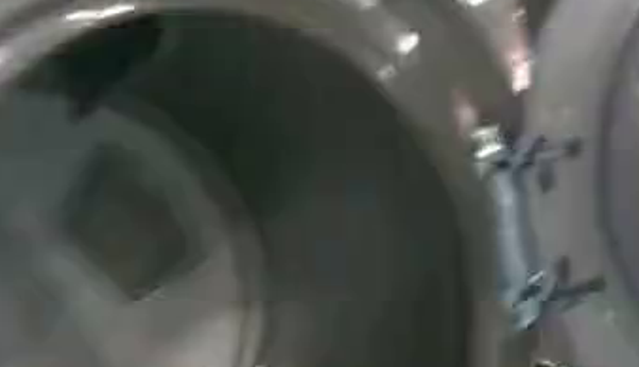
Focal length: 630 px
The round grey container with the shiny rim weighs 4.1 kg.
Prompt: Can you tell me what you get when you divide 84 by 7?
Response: Twelve

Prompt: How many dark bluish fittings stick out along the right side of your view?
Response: Two

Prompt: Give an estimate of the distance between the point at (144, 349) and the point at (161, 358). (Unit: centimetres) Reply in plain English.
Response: Roughly 3.2cm.

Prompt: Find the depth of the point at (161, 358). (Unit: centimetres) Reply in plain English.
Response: Roughly 102.1cm.

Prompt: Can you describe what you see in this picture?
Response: A blurry close view into a large round grey opening with a shiny rim, with part of another rounded grey piece and some dark bluish fittings at the right.

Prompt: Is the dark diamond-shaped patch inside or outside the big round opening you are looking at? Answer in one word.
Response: Inside

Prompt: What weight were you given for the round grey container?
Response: The round grey container weighs 4.1 kg.

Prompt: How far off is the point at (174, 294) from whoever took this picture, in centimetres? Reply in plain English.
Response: 104.3cm, roughly.

